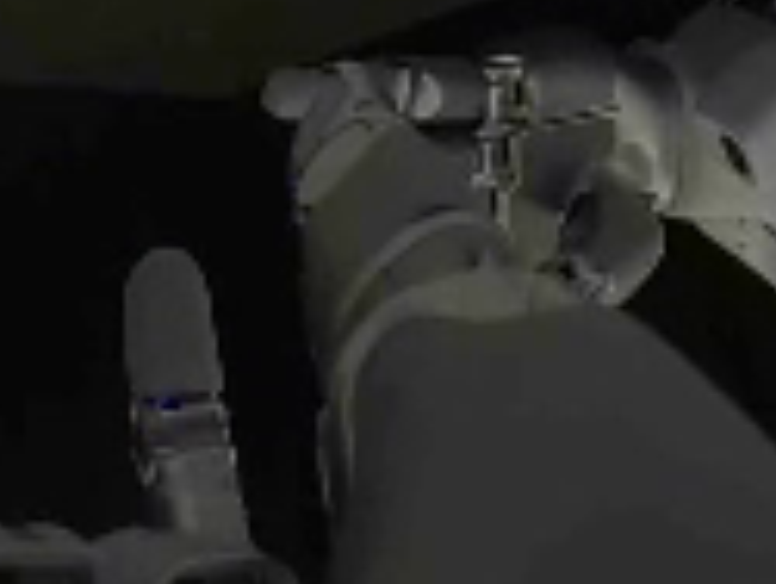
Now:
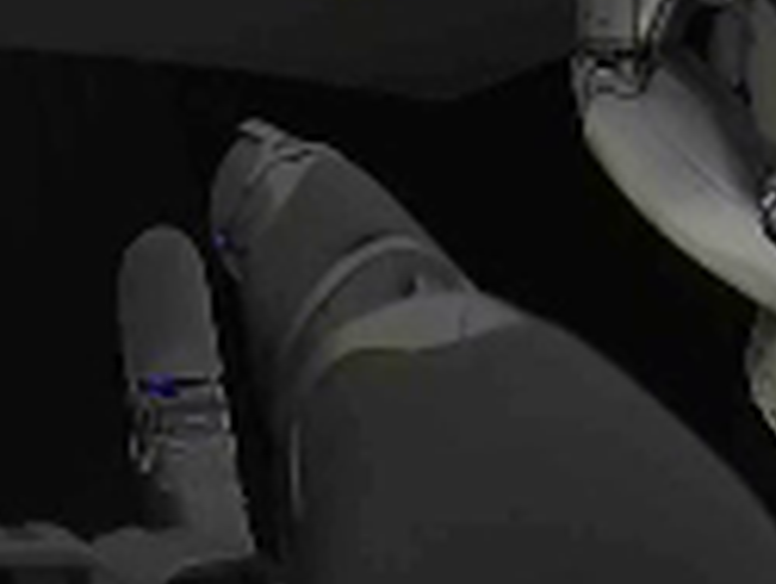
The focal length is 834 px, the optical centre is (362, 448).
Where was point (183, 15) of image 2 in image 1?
out of view
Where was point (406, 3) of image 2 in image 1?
out of view
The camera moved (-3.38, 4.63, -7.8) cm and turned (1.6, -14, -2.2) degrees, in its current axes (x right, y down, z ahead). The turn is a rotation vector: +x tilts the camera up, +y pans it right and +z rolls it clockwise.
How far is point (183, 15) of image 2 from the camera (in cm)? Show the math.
In image 1: out of view, so can't triangulate
Depth by eye ≈ 41.4 cm
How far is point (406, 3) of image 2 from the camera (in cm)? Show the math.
In image 1: out of view, so can't triangulate
Depth by eye ≈ 50.9 cm
